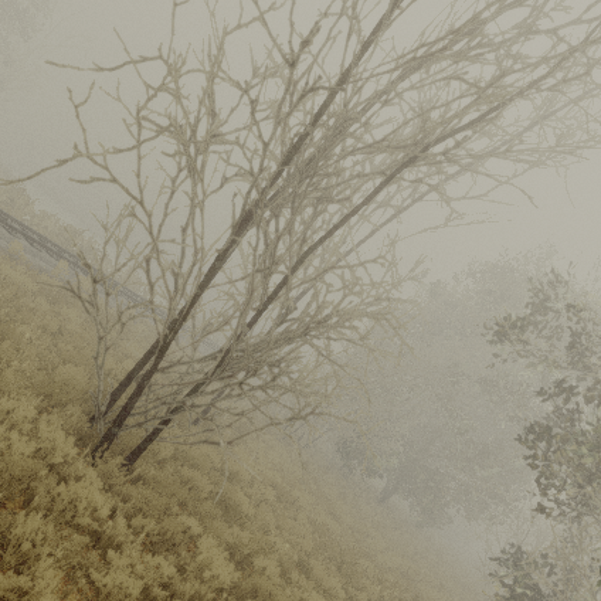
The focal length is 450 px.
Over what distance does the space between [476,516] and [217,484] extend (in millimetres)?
20761

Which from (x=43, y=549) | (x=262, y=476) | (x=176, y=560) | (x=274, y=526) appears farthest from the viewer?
(x=262, y=476)

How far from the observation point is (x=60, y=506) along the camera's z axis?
15.3ft

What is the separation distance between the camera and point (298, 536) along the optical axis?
10.2 meters

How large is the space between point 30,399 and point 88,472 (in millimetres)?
1585

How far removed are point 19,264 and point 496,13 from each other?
13151 mm

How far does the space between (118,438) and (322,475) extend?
1505cm

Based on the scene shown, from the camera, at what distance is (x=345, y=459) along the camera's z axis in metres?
25.6

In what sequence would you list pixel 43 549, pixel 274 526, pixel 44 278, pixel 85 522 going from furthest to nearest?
pixel 44 278, pixel 274 526, pixel 85 522, pixel 43 549

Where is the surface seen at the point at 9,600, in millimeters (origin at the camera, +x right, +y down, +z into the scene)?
(-2388, 2454, 3339)

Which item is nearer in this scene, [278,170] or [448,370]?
[278,170]

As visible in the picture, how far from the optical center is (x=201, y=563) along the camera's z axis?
5.73 metres

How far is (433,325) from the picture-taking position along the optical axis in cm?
2526

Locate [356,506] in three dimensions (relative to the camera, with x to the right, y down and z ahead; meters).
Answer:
(2.65, 9.87, 20.49)

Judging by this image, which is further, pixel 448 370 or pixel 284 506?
pixel 448 370

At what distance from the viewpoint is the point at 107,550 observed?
202 inches

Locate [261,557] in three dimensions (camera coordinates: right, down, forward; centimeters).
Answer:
(-65, 431, 704)

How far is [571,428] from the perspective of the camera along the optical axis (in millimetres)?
12867

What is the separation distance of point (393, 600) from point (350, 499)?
10612mm

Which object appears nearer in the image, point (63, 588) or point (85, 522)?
point (63, 588)

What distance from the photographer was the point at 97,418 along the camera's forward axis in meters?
6.97

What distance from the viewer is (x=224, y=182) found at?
726 centimetres
